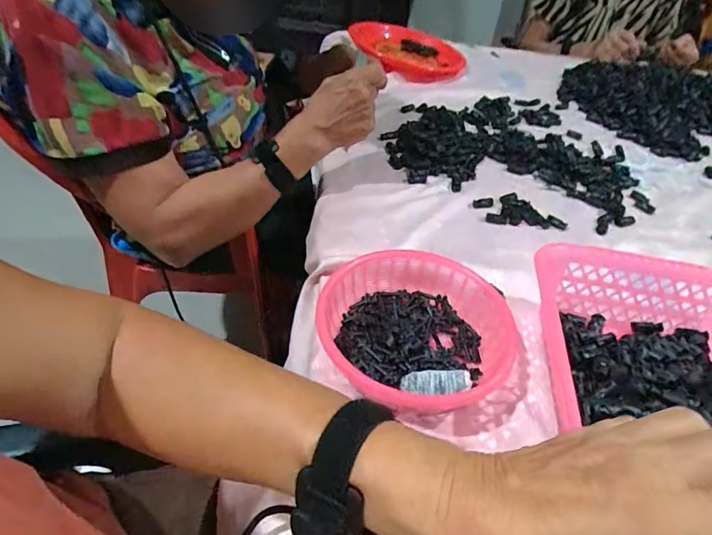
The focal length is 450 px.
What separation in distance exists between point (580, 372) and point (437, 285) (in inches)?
5.97

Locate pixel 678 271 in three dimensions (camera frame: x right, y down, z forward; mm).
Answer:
(314, 4, 441)

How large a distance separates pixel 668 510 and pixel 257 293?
64.7 centimetres

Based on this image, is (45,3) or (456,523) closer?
(456,523)

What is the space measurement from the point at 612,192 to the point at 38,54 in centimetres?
72.7

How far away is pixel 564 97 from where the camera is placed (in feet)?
3.021

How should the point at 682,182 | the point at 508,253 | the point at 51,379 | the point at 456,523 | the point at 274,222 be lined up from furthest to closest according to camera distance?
the point at 682,182 > the point at 274,222 > the point at 508,253 > the point at 51,379 > the point at 456,523

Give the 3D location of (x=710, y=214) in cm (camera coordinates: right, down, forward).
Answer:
(51.7, -7.8, 66.1)

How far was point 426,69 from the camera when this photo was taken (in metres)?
0.952

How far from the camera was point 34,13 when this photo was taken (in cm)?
42.8

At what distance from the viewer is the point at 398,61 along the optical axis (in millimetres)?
949

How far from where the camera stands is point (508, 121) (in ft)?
2.667

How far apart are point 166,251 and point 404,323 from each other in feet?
0.973

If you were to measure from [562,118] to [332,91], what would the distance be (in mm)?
500

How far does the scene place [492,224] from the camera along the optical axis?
584 mm

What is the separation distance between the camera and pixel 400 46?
39.84 inches

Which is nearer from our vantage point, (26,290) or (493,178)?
(26,290)

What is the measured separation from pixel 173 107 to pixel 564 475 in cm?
54.5

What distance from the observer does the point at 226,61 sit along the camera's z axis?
63.7 cm

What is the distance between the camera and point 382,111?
83.1 cm

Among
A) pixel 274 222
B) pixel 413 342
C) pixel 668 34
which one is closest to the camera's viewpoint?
pixel 413 342

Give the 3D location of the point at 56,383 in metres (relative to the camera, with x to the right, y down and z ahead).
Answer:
(-0.155, 0.060, 0.235)

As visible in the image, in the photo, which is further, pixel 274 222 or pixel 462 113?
pixel 462 113
